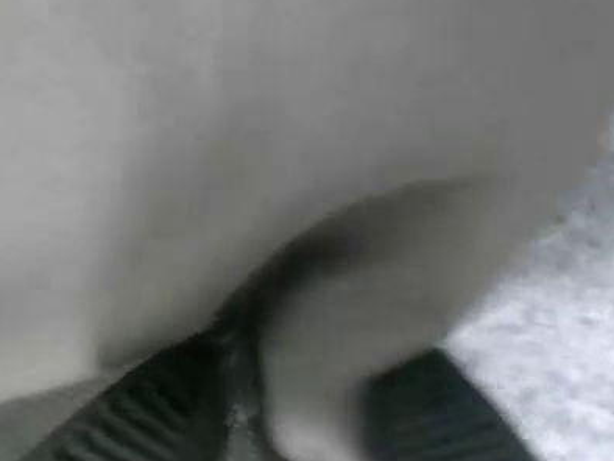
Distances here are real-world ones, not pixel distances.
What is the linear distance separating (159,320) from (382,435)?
0.048m

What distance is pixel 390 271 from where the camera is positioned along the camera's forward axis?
117mm

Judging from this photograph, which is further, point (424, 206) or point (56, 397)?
point (56, 397)

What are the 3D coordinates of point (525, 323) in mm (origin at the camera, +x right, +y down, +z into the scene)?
(36, 15, 116)

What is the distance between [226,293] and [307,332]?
0.056 feet

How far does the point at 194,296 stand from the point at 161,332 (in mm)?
11

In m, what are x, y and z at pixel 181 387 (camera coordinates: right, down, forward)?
(-0.019, 0.024, 0.110)

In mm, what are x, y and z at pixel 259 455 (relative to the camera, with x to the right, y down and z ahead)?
(-8, 40, 126)

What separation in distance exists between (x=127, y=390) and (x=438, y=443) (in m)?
0.046

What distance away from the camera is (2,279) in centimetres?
12.2

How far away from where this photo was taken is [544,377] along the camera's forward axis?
123 mm

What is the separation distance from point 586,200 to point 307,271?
46mm

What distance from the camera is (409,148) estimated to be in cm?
10.8

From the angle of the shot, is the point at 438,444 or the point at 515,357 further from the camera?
the point at 515,357

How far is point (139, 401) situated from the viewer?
0.343 ft

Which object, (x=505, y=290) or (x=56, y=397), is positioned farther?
(x=56, y=397)

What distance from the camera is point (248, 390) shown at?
0.123 m

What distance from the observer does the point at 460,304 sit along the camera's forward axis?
118 mm

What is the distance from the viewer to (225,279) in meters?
0.123

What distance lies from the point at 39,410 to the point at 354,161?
7.9 centimetres

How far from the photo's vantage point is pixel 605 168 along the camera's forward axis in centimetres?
10.3
